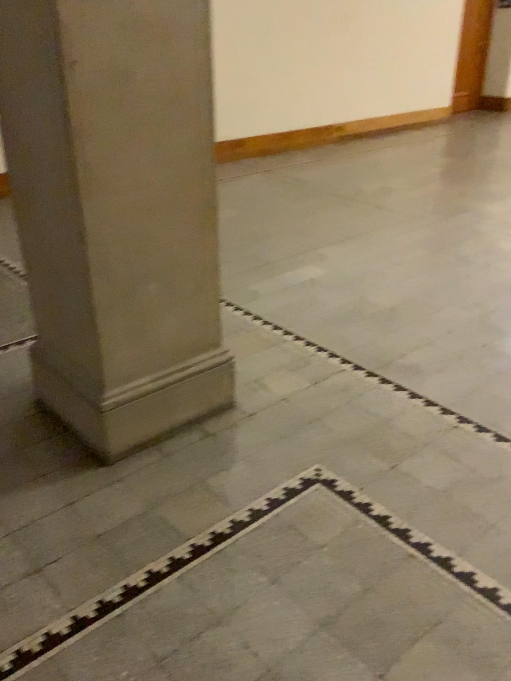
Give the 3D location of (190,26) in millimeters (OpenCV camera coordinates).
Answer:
(-196, -955, 1947)

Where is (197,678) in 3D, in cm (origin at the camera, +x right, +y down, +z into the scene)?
(-15, 84, 160)

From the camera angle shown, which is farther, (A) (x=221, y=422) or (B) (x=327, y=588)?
(A) (x=221, y=422)

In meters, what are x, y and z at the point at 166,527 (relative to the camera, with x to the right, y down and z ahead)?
(-0.29, 0.60, 2.07)

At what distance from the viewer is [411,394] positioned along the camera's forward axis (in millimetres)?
2759

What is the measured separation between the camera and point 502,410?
2658mm

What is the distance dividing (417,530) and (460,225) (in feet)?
10.9

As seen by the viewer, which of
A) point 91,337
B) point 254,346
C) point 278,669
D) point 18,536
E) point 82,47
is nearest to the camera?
point 278,669

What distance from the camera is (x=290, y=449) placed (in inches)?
96.0

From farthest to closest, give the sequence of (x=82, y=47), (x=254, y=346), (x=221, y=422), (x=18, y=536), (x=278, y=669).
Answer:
(x=254, y=346)
(x=221, y=422)
(x=18, y=536)
(x=82, y=47)
(x=278, y=669)

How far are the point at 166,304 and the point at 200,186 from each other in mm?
433

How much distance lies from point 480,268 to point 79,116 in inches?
117

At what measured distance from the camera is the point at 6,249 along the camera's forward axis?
435cm

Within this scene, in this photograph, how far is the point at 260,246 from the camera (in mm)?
4420

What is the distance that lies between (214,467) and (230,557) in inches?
17.6

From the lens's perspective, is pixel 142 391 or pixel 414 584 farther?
pixel 142 391

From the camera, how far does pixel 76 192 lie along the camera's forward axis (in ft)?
6.77

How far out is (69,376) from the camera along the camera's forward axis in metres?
2.54

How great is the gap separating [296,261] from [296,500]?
2.26 meters

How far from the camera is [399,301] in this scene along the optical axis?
12.0ft

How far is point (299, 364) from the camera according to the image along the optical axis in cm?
300

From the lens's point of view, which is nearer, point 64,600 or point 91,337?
point 64,600

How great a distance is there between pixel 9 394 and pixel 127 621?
4.44 feet
